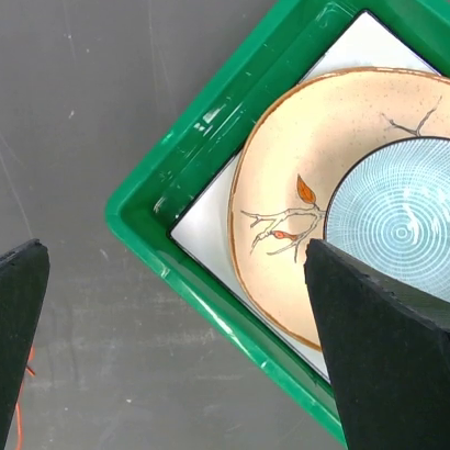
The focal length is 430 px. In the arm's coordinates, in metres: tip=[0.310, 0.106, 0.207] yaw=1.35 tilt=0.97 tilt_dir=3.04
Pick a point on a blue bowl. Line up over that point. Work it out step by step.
Blue bowl: pixel (428, 222)
Going straight down, the gripper lands at: (220, 236)
Offset right in the picture: about 0.128 m
Offset up in the picture: about 0.010 m
Picture right, in the arm's axes = (cos(yaw), sin(yaw)) = (cos(1.35), sin(1.35)) = (0.219, 0.976)
Picture up, in the arm's axes = (-sin(yaw), cos(yaw)) = (-0.976, 0.219)
Move = offset right * picture right + offset up * picture up = 0.128 * (0.219, 0.976) + 0.010 * (-0.976, 0.219) = (0.018, 0.127) m
Goal = tip + move = (0.310, 0.106) + (0.018, 0.127) = (0.328, 0.233) m
Length of the move = sqrt(0.018^2 + 0.127^2) = 0.128 m
Lined up to begin with (within 0.02 m)? 0.128 >= 0.02, so no
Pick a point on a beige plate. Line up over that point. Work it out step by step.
Beige plate: pixel (329, 165)
Going straight down, the gripper lands at: (220, 236)
Offset right in the picture: about 0.078 m
Offset up in the picture: about 0.050 m
Picture right, in the arm's axes = (cos(yaw), sin(yaw)) = (cos(1.35), sin(1.35)) = (0.219, 0.976)
Picture up, in the arm's axes = (-sin(yaw), cos(yaw)) = (-0.976, 0.219)
Move = offset right * picture right + offset up * picture up = 0.078 * (0.219, 0.976) + 0.050 * (-0.976, 0.219) = (-0.032, 0.087) m
Goal = tip + move = (0.310, 0.106) + (-0.032, 0.087) = (0.278, 0.193) m
Length of the move = sqrt((-0.032)^2 + 0.087^2) = 0.093 m
Lined up to begin with (within 0.02 m)? 0.093 >= 0.02, so no
